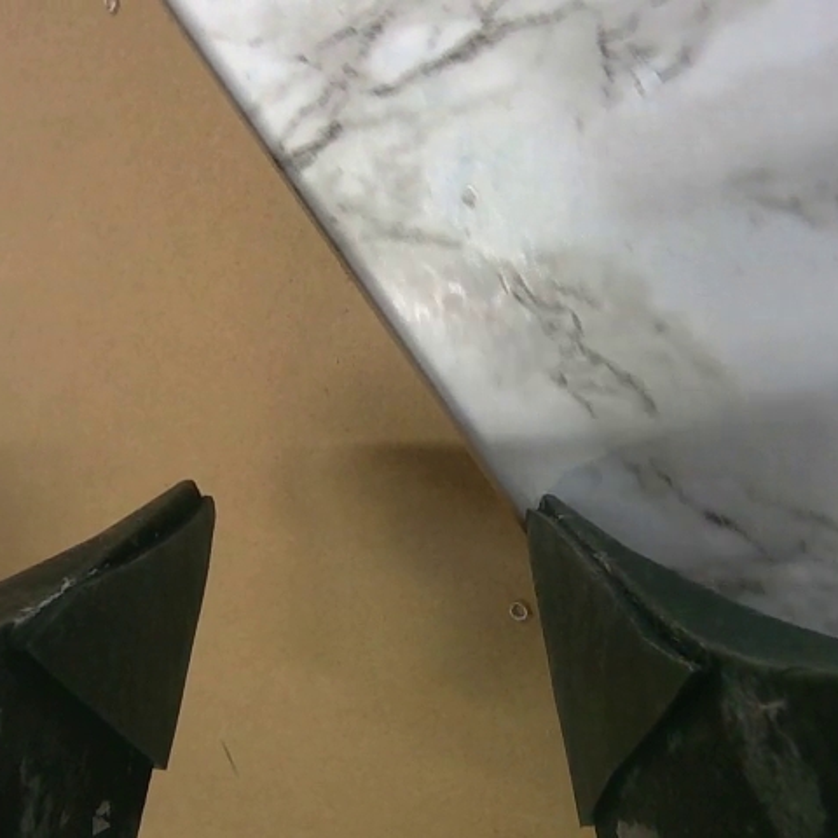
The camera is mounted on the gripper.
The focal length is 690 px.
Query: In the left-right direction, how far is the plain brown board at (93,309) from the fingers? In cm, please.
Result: 8.9 centimetres left
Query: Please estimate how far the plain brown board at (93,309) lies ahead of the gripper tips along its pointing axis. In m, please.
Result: Around 0.088 metres
